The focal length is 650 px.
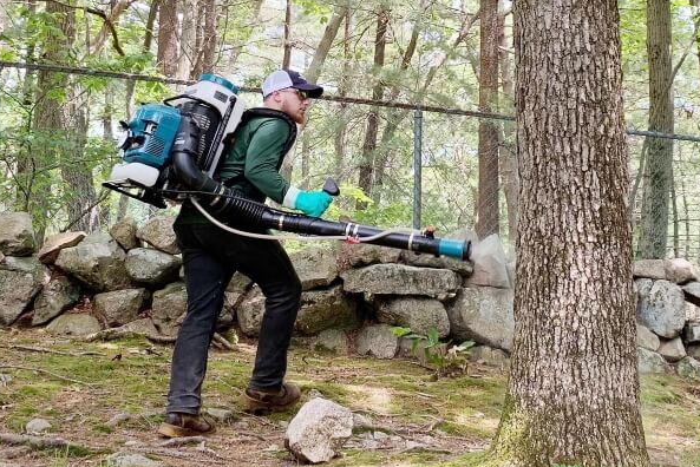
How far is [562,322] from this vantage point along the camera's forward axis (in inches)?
101

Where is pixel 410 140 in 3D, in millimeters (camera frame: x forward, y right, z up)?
(10639, 986, 1524)

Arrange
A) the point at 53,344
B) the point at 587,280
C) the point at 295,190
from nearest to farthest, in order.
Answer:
1. the point at 587,280
2. the point at 295,190
3. the point at 53,344

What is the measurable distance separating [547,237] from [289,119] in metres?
1.85

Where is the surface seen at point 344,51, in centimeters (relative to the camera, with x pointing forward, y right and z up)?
(1341, -13, 380)

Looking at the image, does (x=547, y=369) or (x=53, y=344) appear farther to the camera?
(x=53, y=344)

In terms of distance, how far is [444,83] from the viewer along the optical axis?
471 inches

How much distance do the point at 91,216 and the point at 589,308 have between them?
6.54 m

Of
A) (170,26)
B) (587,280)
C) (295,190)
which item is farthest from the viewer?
(170,26)

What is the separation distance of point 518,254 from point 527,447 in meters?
0.78

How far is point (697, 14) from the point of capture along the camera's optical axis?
33.2ft

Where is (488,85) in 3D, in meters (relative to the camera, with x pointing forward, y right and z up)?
(10.66, 2.26, 2.43)

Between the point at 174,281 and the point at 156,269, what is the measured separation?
0.23 m

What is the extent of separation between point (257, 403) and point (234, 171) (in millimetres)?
1454

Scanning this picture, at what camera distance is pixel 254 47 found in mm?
18894

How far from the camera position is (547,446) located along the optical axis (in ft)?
8.42

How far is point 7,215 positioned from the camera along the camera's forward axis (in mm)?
6253

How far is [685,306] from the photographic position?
6544mm

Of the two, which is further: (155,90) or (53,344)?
(155,90)

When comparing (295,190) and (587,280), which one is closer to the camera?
(587,280)

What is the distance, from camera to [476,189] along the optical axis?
12.0 metres

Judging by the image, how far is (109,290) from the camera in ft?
20.3

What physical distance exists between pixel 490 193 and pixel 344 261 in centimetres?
389
